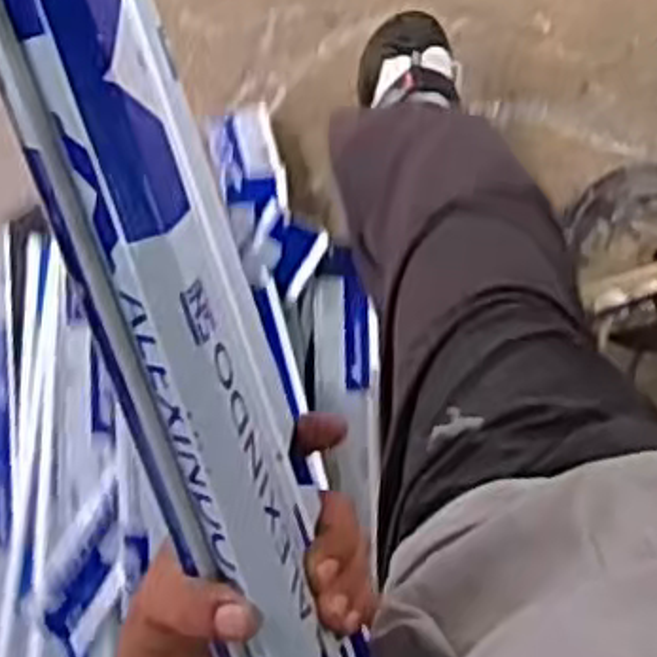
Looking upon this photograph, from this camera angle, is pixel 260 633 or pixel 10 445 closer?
pixel 260 633

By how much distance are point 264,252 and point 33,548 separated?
45.5 cm

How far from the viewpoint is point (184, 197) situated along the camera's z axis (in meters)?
0.464

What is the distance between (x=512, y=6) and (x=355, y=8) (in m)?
0.187

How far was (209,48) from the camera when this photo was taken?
142.0 centimetres

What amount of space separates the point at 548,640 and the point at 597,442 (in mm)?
236

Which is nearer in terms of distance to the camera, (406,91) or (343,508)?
(343,508)

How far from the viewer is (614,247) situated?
50.19 inches

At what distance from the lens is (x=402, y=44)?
1.333m

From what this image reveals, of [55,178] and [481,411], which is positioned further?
[481,411]

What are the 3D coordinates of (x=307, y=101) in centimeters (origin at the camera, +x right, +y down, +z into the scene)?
(-2.5, -27.2, 139.3)

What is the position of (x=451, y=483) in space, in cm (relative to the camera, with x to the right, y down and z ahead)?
(6.7, 8.5, 63.8)

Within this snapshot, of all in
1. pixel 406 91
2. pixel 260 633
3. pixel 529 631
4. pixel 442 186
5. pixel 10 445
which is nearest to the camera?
pixel 529 631

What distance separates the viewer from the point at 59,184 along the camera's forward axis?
0.453 meters

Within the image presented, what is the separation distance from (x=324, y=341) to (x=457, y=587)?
0.821 metres

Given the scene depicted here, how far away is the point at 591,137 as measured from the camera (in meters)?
1.397

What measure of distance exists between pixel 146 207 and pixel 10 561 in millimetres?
1084

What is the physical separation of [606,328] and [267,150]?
1.480 feet

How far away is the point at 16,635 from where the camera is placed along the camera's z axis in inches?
55.40

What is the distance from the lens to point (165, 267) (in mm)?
450

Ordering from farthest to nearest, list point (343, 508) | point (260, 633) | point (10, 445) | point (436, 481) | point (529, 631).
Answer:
point (10, 445) > point (436, 481) > point (343, 508) > point (260, 633) > point (529, 631)

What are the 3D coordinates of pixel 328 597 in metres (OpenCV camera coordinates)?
(0.000, 0.119, 0.517)

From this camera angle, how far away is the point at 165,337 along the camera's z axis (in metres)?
0.456
